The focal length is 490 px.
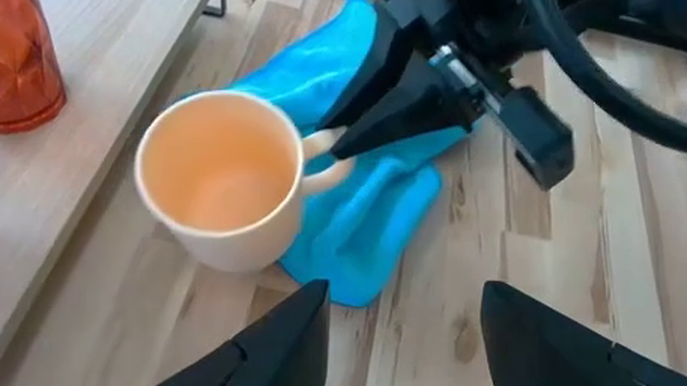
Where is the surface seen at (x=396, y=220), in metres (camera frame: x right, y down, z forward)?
(0.041, 0.021, 0.378)

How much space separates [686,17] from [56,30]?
1.391ft

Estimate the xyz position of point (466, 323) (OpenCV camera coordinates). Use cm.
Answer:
(9.0, 9.6, 34.7)

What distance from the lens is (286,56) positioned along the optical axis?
1.544 feet

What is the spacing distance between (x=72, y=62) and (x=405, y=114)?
0.27 metres

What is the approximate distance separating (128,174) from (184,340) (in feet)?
0.47

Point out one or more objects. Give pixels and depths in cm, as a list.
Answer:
- blue cloth (367, 193): 37.7 cm

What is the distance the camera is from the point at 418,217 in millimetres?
383

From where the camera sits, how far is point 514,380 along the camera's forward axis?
0.272ft

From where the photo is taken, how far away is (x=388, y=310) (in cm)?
34.6

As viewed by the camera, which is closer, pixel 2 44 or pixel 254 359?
pixel 254 359

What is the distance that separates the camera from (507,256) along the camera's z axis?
1.253 ft

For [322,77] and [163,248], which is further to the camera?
[322,77]

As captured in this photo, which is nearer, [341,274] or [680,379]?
[680,379]

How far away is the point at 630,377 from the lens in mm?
60

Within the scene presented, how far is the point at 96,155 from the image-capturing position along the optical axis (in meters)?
0.34

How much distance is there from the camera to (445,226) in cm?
39.2

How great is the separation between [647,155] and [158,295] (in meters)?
0.46
